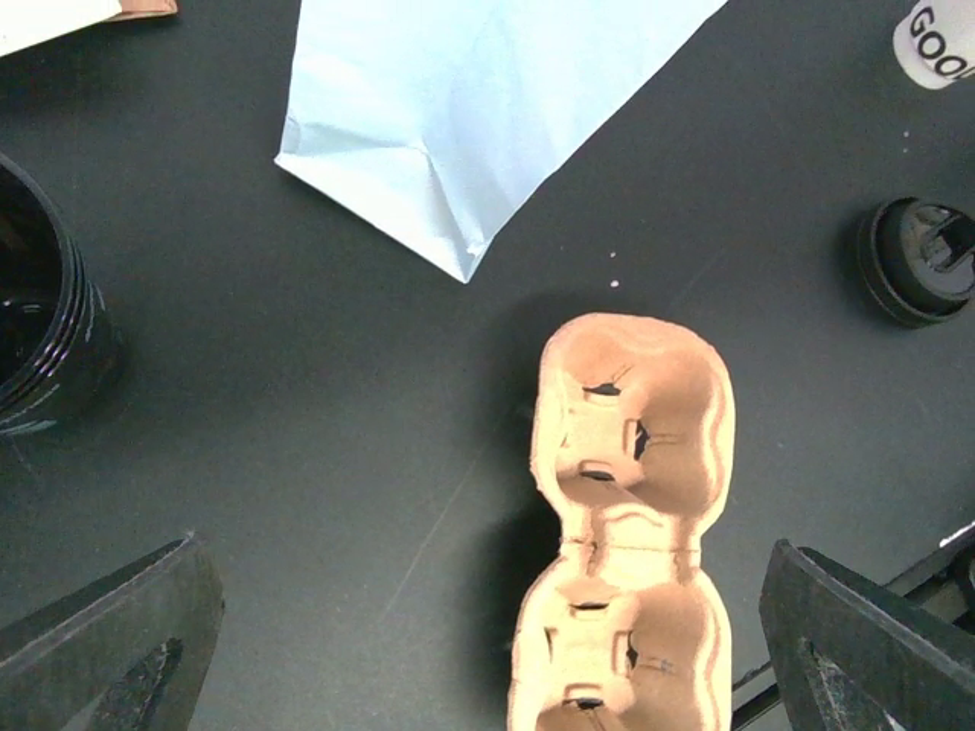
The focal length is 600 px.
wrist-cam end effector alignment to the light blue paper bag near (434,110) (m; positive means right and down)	-0.02, -0.06
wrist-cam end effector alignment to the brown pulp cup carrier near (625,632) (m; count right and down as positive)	0.07, 0.18
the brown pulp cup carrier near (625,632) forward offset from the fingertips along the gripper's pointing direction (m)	0.14
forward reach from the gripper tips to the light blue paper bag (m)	0.18
